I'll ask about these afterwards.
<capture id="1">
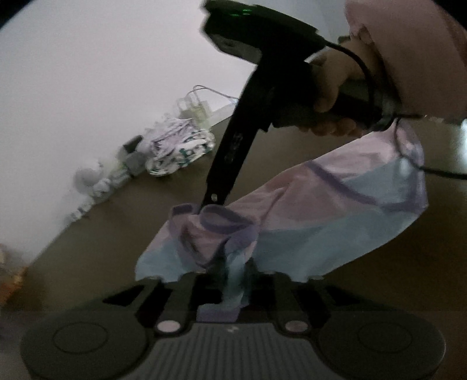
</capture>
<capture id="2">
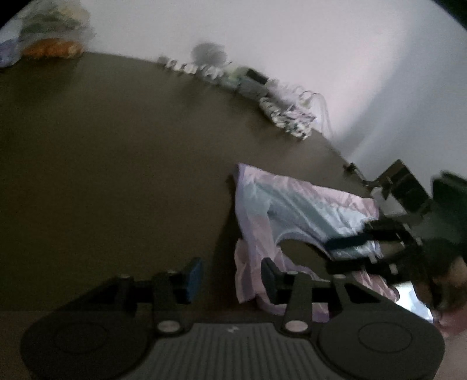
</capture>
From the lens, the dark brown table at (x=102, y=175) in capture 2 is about 202 mm away.
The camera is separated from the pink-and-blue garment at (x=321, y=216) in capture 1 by 182 mm.
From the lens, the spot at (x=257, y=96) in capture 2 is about 662 mm away.
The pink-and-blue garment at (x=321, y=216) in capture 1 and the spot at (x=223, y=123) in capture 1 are 544 mm apart.
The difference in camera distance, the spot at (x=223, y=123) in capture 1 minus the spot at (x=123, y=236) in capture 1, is 301 mm.
